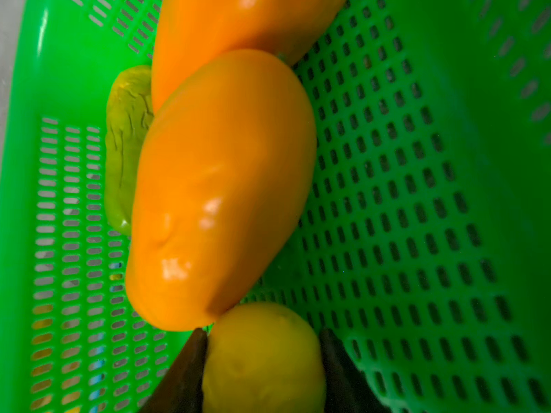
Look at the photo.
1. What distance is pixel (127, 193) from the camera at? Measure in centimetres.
14.7 cm.
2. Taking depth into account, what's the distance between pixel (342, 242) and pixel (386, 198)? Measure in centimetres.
2.7 cm.
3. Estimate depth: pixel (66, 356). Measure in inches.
5.1 in.
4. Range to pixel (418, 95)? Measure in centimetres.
9.6 cm.
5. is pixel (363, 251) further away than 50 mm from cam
Yes.
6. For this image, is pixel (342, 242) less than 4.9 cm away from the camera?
No.
